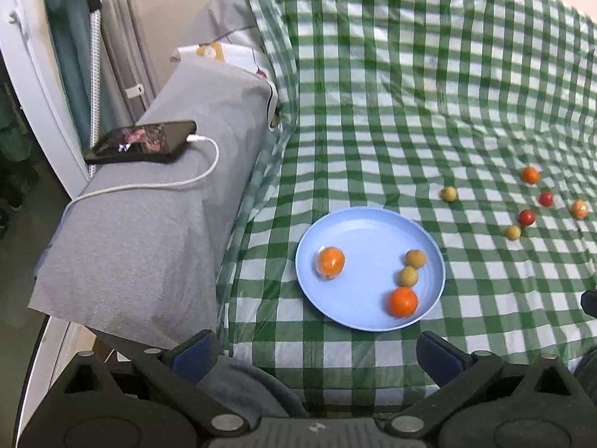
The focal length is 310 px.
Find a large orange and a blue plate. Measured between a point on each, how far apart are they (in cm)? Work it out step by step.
Large orange: pixel (402, 303), depth ≈ 34.8 cm
Blue plate: pixel (374, 239), depth ≈ 42.9 cm
Difference in the image plane ≈ 8.1 cm
Depth difference = 42.9 - 34.8 = 8.1 cm
Straight-line distance = √(difference in the image plane² + depth difference²) = √(8.1² + 8.1²) = 11.5 cm
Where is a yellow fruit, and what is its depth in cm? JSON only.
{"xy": [415, 258], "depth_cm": 39.6}
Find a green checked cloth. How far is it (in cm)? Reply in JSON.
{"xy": [411, 90], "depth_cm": 61.1}
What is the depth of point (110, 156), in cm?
30.3
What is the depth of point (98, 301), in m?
0.214
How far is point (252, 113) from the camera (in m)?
0.479
